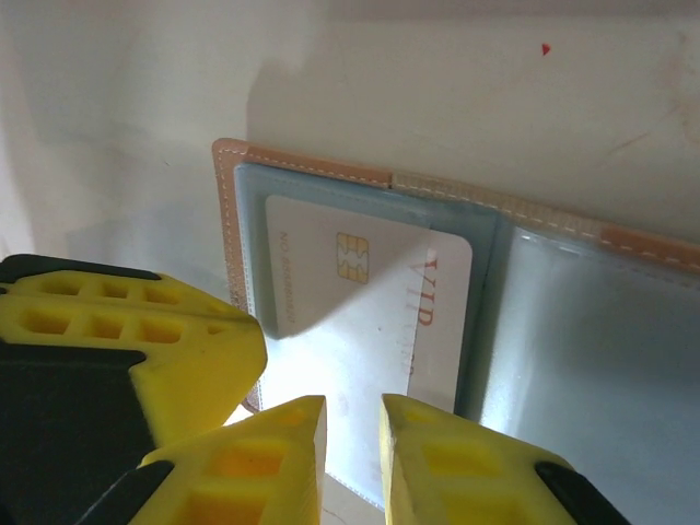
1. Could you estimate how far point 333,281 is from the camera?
Around 11.1 cm
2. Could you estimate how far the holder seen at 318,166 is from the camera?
Around 10.8 cm
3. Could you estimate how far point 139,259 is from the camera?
Around 19.7 cm
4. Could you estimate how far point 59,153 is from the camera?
Around 21.2 cm
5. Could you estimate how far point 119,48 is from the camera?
Around 14.7 cm
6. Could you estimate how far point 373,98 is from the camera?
Around 9.4 cm
